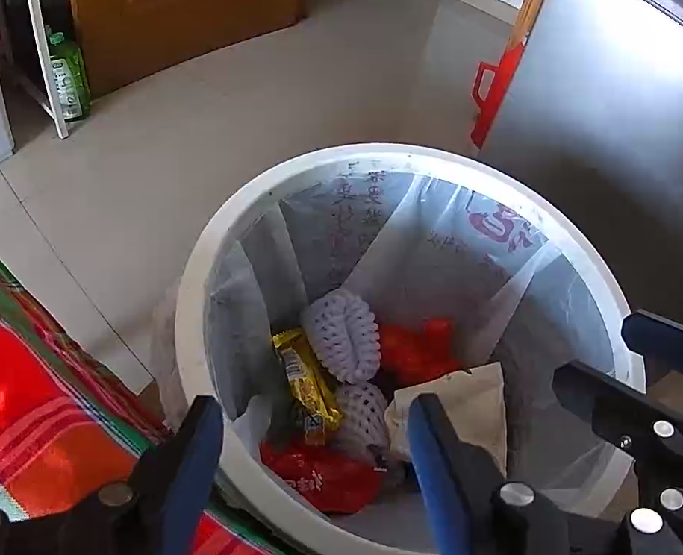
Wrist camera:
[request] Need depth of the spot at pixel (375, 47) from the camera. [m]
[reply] I'd say 1.429 m.
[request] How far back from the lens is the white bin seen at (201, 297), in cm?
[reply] Roughly 19.3 cm.
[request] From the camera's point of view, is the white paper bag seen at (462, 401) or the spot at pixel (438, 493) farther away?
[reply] The farther one is the white paper bag seen at (462, 401).
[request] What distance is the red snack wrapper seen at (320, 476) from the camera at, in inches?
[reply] It's about 11.3 in away.
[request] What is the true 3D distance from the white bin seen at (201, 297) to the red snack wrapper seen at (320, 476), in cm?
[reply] Roughly 16.4 cm.
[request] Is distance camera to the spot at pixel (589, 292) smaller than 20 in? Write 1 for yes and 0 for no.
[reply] 1
